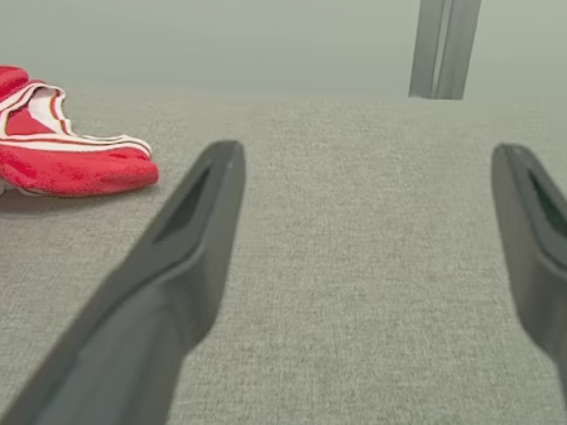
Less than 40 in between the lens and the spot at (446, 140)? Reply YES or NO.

YES

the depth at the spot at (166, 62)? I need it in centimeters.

The camera is 81.9 cm from the spot at (166, 62).

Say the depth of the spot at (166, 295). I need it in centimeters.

Around 7.8 cm.

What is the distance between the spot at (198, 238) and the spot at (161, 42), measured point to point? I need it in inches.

I get 30.2 in.

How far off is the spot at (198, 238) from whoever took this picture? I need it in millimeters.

It's about 85 mm away.

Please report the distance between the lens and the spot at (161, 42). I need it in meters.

0.803 m or so.

